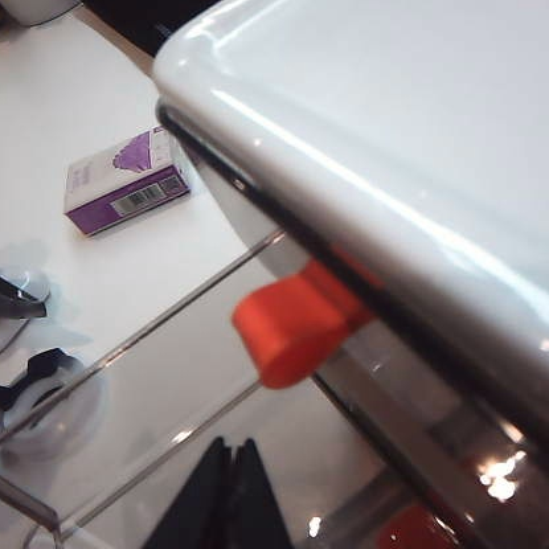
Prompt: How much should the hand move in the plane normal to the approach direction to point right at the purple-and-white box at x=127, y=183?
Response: 0.097 metres left; 0.086 metres down

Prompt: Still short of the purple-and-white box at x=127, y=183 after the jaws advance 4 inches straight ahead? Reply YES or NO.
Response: YES

